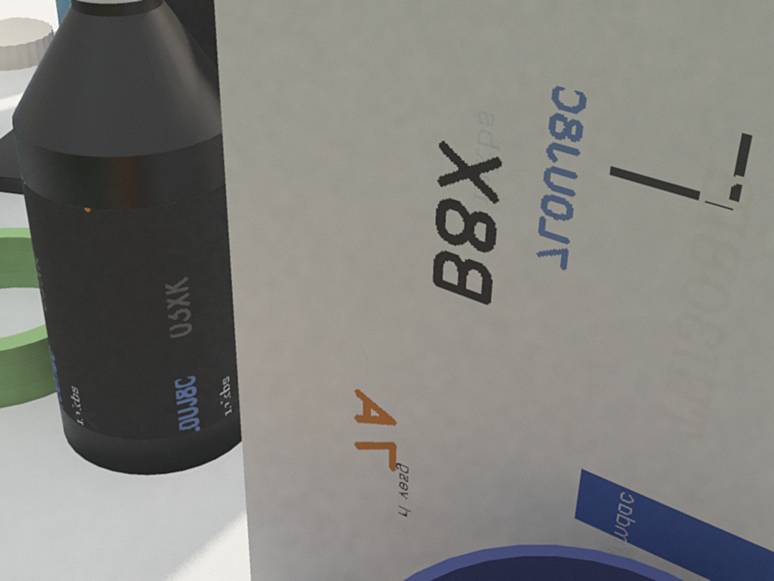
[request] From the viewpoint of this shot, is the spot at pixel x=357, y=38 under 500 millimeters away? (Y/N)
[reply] Y
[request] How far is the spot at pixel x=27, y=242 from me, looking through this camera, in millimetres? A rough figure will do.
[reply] 458
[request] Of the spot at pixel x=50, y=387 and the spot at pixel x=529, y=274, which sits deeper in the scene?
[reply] spot at pixel x=50, y=387
